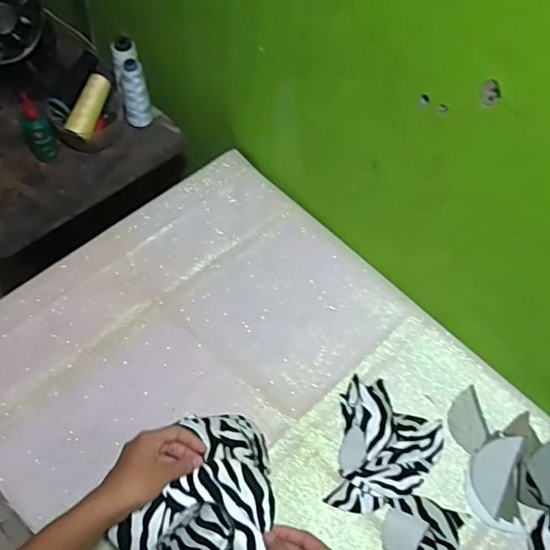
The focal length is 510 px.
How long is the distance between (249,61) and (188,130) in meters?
0.291

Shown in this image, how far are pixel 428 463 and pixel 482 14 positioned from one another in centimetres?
50.5

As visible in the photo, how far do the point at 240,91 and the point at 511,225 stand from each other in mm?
456

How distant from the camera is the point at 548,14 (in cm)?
47.0

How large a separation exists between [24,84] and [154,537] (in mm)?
794

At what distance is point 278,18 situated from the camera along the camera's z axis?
697 mm

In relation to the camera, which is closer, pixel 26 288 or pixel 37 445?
pixel 37 445

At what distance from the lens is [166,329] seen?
0.748 m

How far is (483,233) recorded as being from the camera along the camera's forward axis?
0.658 meters

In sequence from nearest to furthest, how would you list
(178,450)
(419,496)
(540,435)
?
(178,450) → (419,496) → (540,435)

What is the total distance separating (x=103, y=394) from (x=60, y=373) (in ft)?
0.240

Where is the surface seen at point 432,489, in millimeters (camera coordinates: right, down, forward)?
(204, 281, 646)

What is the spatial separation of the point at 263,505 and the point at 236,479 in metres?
0.040

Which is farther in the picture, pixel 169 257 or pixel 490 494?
pixel 169 257

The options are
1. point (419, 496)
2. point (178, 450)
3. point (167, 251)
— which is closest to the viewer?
point (178, 450)

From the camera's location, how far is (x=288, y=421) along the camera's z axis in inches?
26.81

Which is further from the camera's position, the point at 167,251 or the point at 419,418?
the point at 167,251

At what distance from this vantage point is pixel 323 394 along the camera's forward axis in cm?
70.6

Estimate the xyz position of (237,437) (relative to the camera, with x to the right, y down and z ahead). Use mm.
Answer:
(-46, 200, 602)

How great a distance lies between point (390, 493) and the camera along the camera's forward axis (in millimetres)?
629

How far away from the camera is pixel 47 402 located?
0.678 meters

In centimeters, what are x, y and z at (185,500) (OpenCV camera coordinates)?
(-9.7, 24.3, 51.8)

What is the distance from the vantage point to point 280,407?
0.693m
